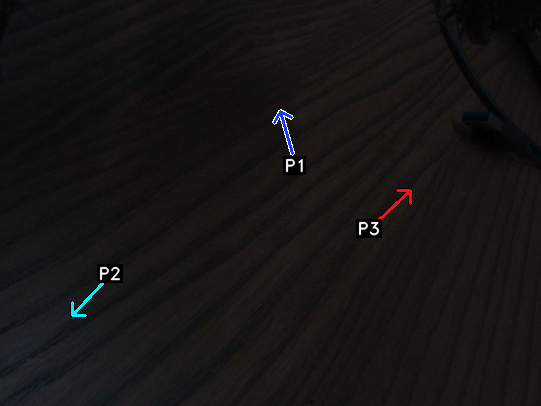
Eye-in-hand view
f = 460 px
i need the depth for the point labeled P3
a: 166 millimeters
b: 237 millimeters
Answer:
a
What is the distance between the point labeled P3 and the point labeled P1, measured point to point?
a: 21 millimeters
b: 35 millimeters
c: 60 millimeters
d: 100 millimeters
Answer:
c
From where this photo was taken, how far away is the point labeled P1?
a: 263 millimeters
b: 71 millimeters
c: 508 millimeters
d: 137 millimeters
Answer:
d
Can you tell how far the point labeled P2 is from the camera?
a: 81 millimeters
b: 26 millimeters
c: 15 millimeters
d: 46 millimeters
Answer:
a
